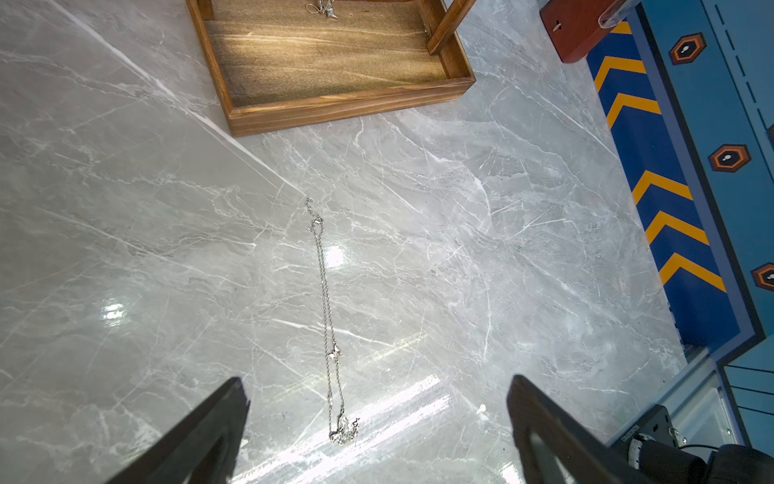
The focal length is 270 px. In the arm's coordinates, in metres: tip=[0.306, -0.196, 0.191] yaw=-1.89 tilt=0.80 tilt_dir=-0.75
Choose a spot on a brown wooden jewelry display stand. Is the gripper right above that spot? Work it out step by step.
Brown wooden jewelry display stand: pixel (299, 67)
Going straight down, the gripper lands at: (304, 339)
Offset right in the image ~ -0.023 m
Offset up in the image ~ 0.267 m
Image right, in the arm's axes = (cos(yaw), sin(yaw)) = (cos(-1.89), sin(-1.89)) = (-0.314, -0.949)
Image up, in the arm's axes = (-sin(yaw), cos(yaw)) = (0.949, -0.314)
Move = offset right * image right + offset up * image up = -0.023 * (-0.314, -0.949) + 0.267 * (0.949, -0.314) = (0.261, -0.062) m
Goal = tip + move = (0.306, -0.196) + (0.261, -0.062) = (0.567, -0.258) m
Distance to move = sqrt(0.261**2 + (-0.062)**2) = 0.268 m
Lined up (within 0.02 m)? 0.268 >= 0.02, so no
